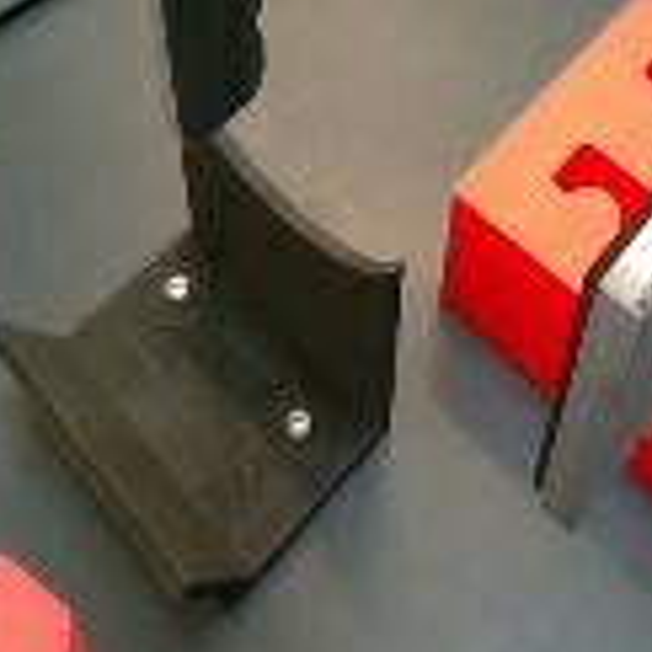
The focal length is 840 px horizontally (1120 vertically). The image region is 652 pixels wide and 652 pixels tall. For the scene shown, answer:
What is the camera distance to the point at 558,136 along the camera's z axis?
35.4 cm

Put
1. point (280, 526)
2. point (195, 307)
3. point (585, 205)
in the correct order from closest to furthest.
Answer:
point (280, 526), point (585, 205), point (195, 307)

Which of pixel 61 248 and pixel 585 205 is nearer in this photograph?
pixel 585 205

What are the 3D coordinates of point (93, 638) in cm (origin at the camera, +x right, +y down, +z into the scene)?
(-8.5, 8.6, 29.9)

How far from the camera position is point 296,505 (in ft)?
1.044

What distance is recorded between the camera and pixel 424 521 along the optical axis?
0.322 m

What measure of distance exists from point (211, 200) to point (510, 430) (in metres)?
0.145

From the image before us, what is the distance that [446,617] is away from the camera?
0.302 m

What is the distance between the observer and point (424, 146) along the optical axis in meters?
0.426

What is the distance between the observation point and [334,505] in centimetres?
32.6

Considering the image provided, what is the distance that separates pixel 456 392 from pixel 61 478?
0.164 m

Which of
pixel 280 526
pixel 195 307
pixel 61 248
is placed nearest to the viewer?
pixel 280 526

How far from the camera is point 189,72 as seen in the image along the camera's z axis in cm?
17.0

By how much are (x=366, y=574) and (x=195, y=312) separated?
0.381 ft

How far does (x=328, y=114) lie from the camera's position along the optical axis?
43.7 cm

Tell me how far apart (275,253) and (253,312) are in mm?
34

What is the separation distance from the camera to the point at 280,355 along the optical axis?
0.353 m

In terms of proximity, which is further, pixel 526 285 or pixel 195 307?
pixel 195 307

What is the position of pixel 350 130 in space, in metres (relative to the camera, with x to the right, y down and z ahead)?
(0.012, -0.073, 0.431)

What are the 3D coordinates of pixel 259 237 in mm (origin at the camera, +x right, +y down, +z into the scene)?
(-27, -26, 344)

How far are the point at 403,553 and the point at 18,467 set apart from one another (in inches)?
6.15

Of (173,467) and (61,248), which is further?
(61,248)

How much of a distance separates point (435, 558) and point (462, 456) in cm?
3.7
